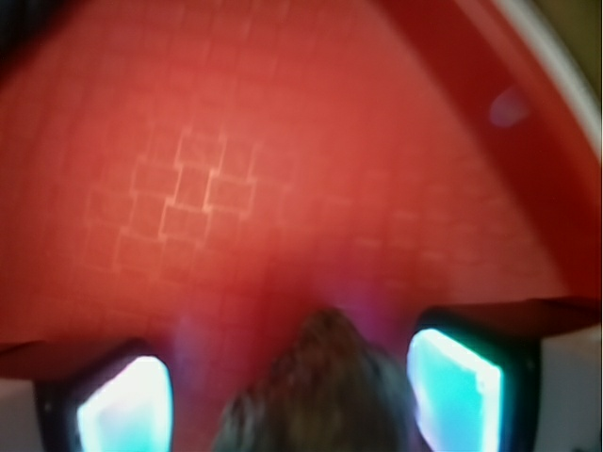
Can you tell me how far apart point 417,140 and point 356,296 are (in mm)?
41

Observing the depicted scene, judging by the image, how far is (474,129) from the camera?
0.245ft

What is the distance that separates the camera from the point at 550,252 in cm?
7.5

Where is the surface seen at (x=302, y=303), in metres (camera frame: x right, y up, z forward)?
(0.004, -0.017, 0.071)

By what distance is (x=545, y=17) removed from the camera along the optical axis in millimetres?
88

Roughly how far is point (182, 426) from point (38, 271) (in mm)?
47

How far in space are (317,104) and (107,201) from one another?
53 millimetres

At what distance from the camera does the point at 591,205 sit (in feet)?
0.211

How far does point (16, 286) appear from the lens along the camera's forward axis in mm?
64

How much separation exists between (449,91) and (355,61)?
0.080ft

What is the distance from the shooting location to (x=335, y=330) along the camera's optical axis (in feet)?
0.202

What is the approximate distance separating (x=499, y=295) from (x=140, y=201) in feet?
0.291

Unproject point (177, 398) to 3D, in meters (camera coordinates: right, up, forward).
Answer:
(-0.024, -0.037, 0.067)

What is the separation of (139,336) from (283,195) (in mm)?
44

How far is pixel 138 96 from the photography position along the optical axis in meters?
0.069

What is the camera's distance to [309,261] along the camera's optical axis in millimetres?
71

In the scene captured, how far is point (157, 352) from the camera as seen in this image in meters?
0.067

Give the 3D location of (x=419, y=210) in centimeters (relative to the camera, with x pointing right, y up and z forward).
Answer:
(3.2, 0.5, 7.4)

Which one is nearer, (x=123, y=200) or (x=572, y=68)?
(x=123, y=200)
